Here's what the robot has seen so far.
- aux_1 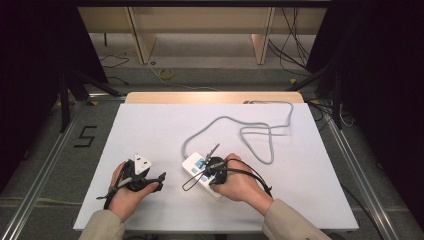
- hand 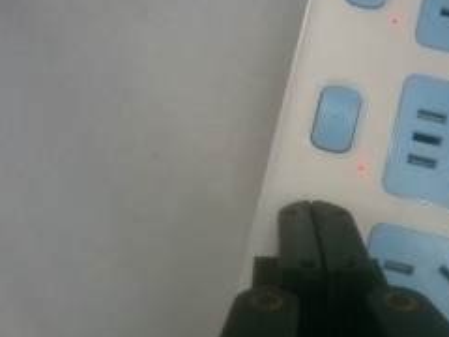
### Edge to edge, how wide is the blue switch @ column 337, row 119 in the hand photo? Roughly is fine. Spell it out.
eleven millimetres

